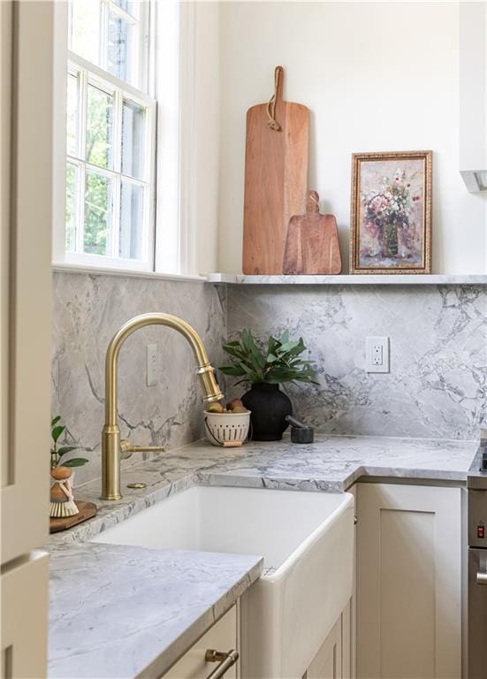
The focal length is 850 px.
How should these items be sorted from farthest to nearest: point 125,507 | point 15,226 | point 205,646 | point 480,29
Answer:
point 480,29 > point 125,507 > point 205,646 > point 15,226

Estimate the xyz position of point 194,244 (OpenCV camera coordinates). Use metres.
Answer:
(-0.15, -0.30, 2.67)

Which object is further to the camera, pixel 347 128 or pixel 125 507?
pixel 347 128

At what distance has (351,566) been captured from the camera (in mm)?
1961

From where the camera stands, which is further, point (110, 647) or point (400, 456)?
point (400, 456)

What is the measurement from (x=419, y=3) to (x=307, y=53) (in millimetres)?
388

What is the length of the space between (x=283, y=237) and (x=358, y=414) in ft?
2.07

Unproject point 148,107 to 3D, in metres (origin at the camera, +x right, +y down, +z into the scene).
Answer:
(-0.28, -0.69, 2.53)

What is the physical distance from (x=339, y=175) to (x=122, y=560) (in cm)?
178

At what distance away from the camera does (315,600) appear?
160cm

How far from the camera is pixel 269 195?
9.32ft

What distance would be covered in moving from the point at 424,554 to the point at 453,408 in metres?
0.63

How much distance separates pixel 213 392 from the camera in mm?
1666

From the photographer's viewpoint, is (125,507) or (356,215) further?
(356,215)

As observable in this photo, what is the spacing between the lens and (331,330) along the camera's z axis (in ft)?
9.19

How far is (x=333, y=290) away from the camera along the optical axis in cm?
279

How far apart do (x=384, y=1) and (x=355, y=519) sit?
1664 millimetres

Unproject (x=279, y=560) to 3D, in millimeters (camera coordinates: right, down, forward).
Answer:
(85, 519, 2010)

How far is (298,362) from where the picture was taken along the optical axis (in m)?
2.64

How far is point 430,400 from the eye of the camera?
271cm

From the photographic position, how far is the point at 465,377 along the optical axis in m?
2.67

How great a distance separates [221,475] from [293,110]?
1320mm

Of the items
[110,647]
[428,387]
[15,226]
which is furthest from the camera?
[428,387]
